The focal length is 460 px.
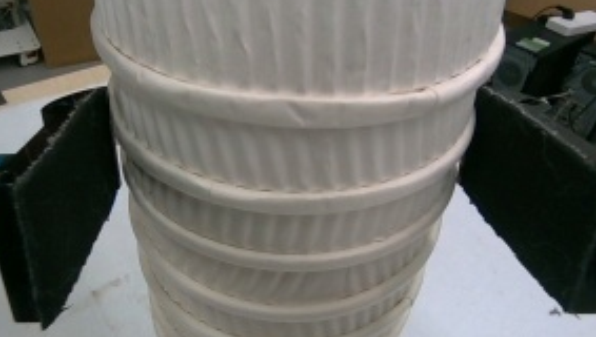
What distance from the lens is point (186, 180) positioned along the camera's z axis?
0.241ft

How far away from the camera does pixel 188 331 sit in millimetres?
104

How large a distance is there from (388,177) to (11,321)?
0.360 m

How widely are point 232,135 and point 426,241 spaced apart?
0.174 ft

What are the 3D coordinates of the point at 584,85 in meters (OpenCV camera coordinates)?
(0.950, -0.281, 1.606)

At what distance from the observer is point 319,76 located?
62 mm

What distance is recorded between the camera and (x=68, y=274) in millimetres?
81

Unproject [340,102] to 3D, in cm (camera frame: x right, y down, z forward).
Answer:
(0.6, -0.9, 6.3)

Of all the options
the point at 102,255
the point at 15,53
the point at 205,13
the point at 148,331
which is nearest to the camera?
the point at 205,13

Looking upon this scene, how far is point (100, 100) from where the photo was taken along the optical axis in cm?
9.3

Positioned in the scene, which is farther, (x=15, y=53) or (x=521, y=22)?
(x=521, y=22)

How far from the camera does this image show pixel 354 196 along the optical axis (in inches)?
2.91

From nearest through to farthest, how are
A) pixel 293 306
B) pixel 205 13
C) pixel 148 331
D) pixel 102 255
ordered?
pixel 205 13 → pixel 293 306 → pixel 148 331 → pixel 102 255

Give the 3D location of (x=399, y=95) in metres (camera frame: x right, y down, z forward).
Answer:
(0.014, -0.011, 0.067)

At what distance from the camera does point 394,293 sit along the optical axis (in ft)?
0.330

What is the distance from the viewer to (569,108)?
1.665 m

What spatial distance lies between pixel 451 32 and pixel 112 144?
7.3cm

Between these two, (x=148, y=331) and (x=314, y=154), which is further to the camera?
(x=148, y=331)

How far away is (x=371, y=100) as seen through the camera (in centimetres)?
6.5

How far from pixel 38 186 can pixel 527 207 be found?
0.284 ft

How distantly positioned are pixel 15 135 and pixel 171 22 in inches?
21.05

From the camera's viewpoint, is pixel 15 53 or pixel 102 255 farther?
pixel 15 53

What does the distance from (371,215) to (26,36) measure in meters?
2.313
